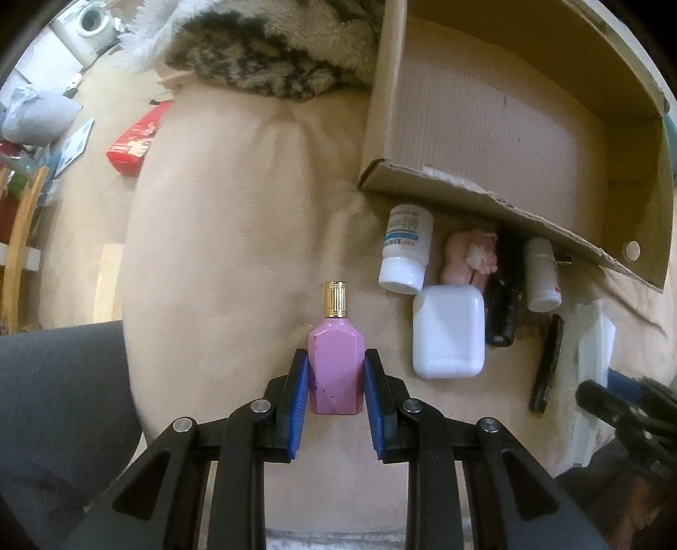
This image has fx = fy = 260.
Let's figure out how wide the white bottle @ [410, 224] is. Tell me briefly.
I'd put it at 26 mm.
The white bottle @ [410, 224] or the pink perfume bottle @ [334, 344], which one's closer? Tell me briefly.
The pink perfume bottle is nearer.
